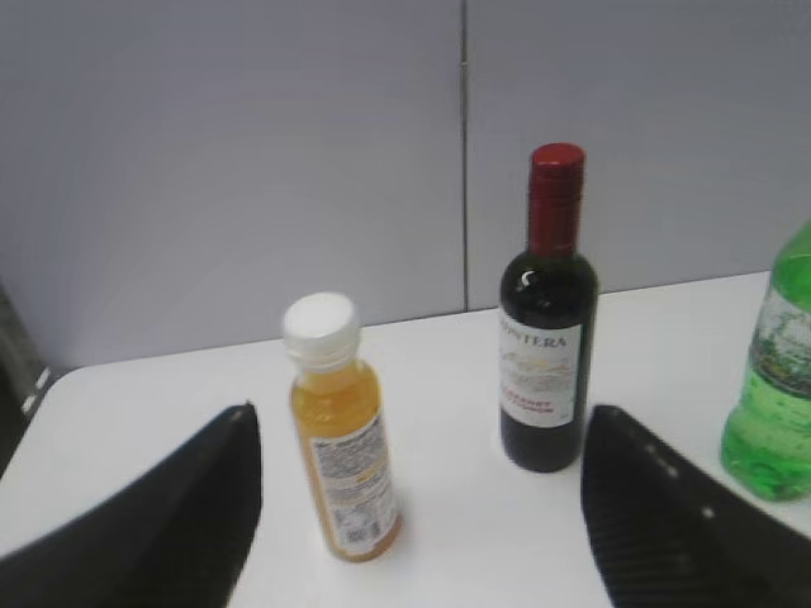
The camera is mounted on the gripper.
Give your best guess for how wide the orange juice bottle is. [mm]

44

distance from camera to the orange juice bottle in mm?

305

